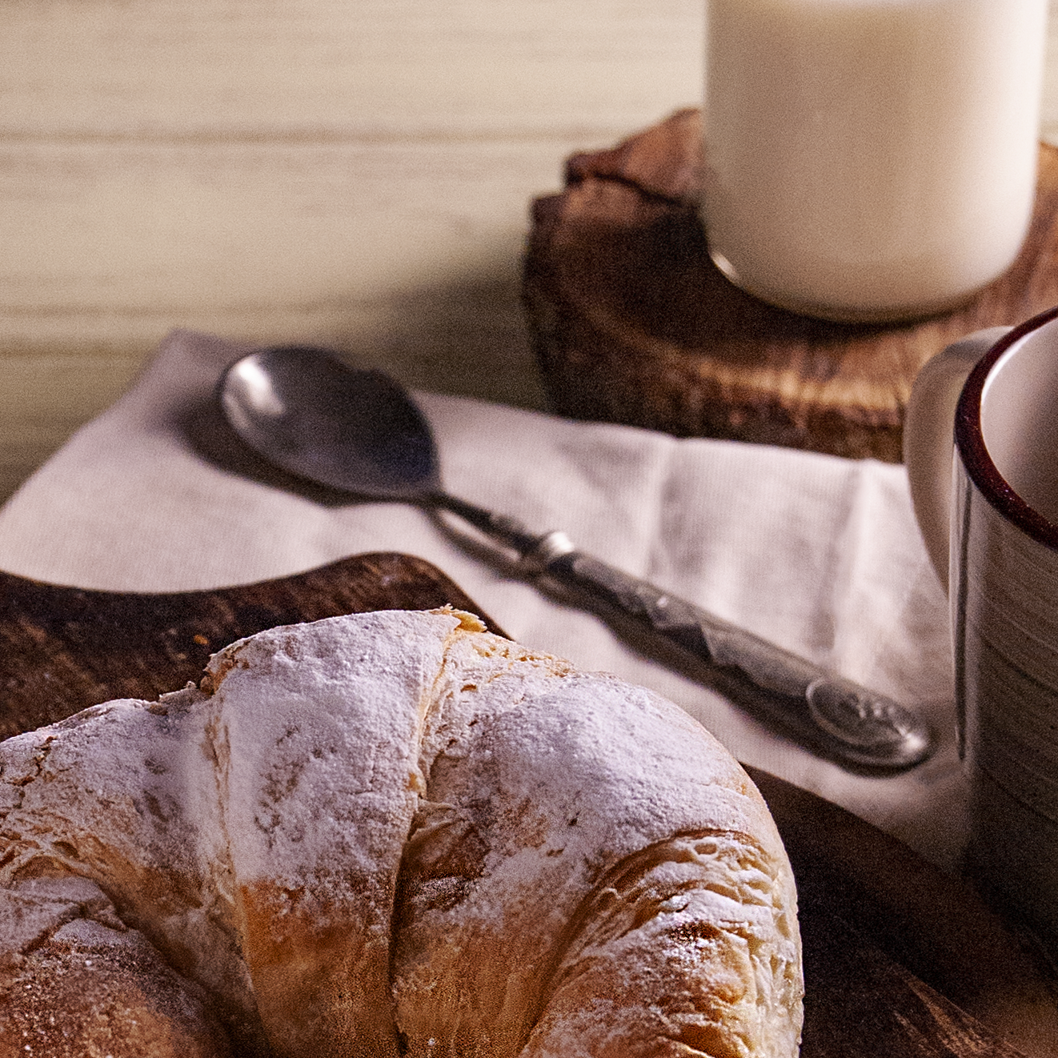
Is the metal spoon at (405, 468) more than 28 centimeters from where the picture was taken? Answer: Yes
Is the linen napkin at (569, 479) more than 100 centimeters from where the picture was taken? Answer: No
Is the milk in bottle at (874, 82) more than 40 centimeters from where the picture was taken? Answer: Yes
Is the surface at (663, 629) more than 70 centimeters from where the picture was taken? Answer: No
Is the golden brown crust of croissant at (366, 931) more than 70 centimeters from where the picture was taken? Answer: No
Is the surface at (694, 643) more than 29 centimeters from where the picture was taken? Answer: Yes
